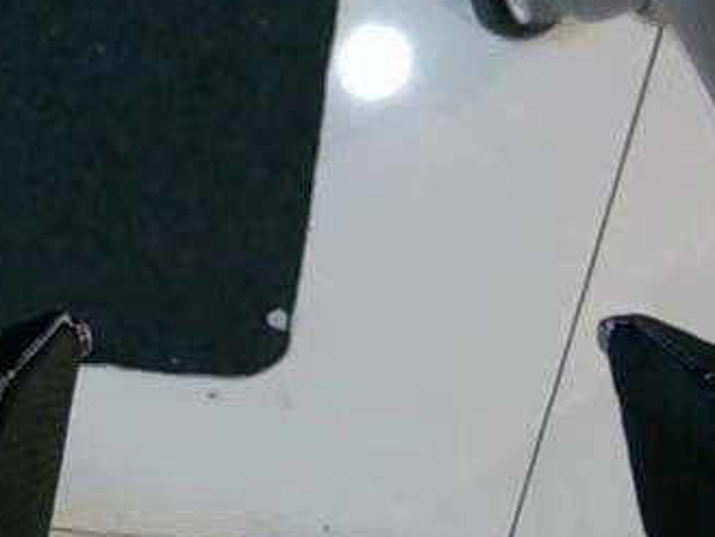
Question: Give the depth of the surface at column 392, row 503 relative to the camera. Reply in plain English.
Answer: The camera is separated from the surface at column 392, row 503 by 78.8 cm.

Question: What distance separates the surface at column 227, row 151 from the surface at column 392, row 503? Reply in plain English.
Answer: The real-world distance between the surface at column 227, row 151 and the surface at column 392, row 503 is approximately 35.6 cm.

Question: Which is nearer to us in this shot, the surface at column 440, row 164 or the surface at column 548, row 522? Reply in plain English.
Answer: Of the surface at column 440, row 164 and the surface at column 548, row 522, the lower depth value goes to the surface at column 440, row 164.

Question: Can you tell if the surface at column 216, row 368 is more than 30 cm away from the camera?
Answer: yep

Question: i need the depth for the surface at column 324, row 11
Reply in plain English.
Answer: The camera sees the surface at column 324, row 11 at a depth of 58.2 cm.

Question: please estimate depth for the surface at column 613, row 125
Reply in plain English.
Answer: From the viewpoint of this photo, the surface at column 613, row 125 is 64.3 cm away.

